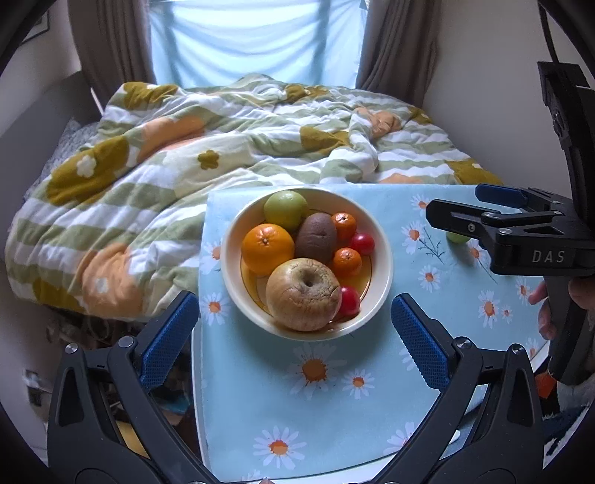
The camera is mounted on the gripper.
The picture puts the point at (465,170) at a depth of 62.7 centimetres.
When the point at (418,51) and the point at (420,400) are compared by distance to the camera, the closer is the point at (420,400).
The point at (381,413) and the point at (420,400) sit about 5.2 centimetres from each other.
